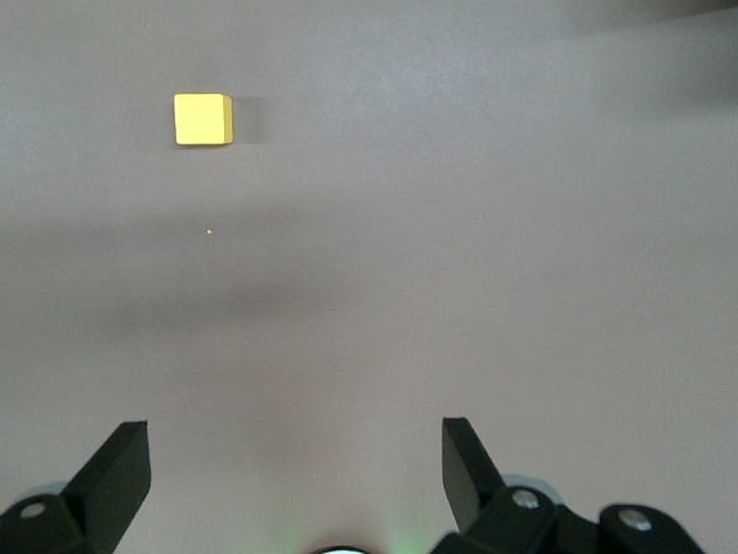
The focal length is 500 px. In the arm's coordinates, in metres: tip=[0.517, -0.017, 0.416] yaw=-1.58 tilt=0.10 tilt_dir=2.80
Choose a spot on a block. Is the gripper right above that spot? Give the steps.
Block: at (204, 123)
Where the gripper would land: (327, 222)
Error right in the picture ~ -0.119 m
Error up in the picture ~ 0.111 m
Picture right, in the arm's axes = (cos(yaw), sin(yaw)) = (cos(-1.58), sin(-1.58)) = (-0.009, -1.000)
Picture up, in the arm's axes = (-sin(yaw), cos(yaw)) = (1.000, -0.009)
Move = error right * picture right + error up * picture up = -0.119 * (-0.009, -1.000) + 0.111 * (1.000, -0.009) = (0.112, 0.118) m
New position = tip + move = (0.517, -0.017) + (0.112, 0.118) = (0.629, 0.101) m
Distance to move = sqrt(0.112**2 + 0.118**2) = 0.163 m
Lined up (within 0.02 m)? 0.163 >= 0.02, so no
